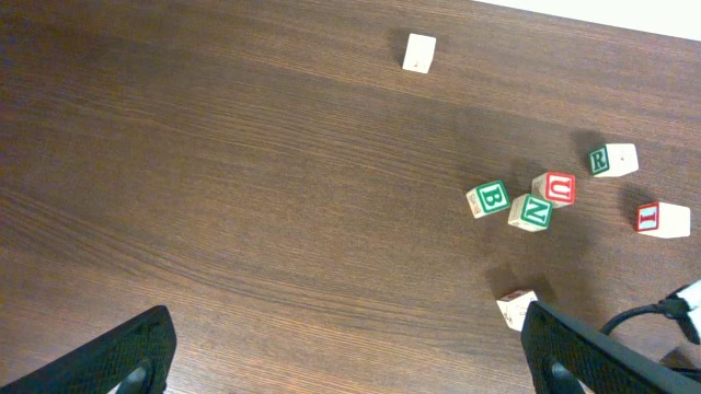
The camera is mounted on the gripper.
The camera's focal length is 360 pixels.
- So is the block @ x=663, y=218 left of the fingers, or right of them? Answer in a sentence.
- To center on the block @ x=663, y=218, the arm must translate right.
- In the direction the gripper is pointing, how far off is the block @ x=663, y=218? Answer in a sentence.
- To be level with the block @ x=663, y=218, the gripper must still advance 24.8 cm.
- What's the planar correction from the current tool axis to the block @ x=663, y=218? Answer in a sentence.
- The sideways and vertical offset from the gripper's axis to the block @ x=663, y=218 is 32.4 cm right and 10.7 cm down.
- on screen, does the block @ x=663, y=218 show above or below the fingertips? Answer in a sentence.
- In the photo, the block @ x=663, y=218 is above the fingertips.
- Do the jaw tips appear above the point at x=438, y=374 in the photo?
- Yes.
